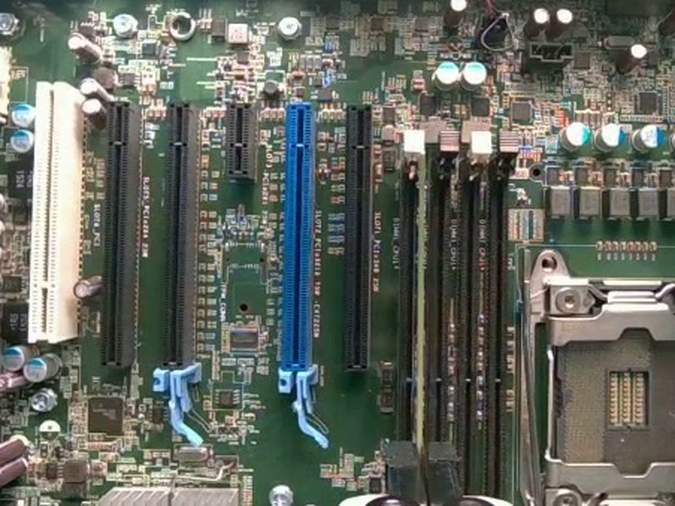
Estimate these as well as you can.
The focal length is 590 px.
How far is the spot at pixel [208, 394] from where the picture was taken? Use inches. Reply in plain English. The distance between the camera and the spot at pixel [208, 394] comes out to 8.3 inches.
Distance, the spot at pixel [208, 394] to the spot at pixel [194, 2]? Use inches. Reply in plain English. The spot at pixel [208, 394] and the spot at pixel [194, 2] sit about 5.5 inches from each other.
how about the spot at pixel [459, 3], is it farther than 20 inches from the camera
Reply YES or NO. NO
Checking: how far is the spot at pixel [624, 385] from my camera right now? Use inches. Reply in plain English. Along the camera's viewing axis, the spot at pixel [624, 385] is 7.8 inches out.
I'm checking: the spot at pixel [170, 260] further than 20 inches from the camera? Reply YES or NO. NO
